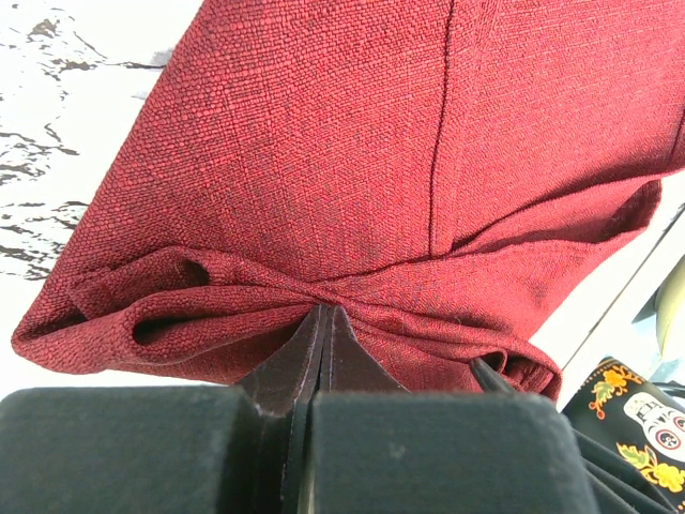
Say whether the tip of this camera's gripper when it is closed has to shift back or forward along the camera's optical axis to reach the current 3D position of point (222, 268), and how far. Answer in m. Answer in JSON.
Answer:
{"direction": "back", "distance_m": 0.033}

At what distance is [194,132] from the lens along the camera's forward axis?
0.10m

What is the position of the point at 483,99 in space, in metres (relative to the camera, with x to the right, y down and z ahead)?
(0.047, -0.055, 0.141)

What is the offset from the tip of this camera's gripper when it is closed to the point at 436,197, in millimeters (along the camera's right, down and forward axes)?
(39, -42, 2)

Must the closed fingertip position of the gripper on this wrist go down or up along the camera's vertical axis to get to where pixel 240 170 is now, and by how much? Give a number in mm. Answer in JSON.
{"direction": "up", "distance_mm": 43}

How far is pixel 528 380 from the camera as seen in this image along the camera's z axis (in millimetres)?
238

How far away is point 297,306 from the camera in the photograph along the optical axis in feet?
0.45

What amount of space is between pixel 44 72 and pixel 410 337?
0.15 m

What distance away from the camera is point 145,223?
0.10m

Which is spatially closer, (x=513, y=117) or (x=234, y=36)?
(x=234, y=36)

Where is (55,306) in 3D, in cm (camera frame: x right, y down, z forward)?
(-7.1, 1.1, 10.1)

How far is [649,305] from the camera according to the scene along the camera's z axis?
0.33 m

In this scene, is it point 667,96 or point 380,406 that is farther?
point 667,96

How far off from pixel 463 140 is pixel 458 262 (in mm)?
51

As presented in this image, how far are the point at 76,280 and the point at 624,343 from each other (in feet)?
1.28

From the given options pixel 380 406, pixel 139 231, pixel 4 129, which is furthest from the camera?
pixel 139 231

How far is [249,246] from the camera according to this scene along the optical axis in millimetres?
123

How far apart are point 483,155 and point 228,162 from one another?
9.7 cm

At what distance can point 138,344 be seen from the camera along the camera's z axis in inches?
4.10

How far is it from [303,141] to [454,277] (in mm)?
93

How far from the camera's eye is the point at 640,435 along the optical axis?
0.32 metres

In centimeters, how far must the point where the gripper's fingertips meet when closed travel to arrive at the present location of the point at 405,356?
4.8

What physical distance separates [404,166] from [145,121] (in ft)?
0.26

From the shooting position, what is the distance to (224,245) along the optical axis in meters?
0.12

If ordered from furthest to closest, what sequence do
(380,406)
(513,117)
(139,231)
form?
(513,117)
(139,231)
(380,406)

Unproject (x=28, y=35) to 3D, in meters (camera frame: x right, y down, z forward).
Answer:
(-0.059, -0.042, 0.078)
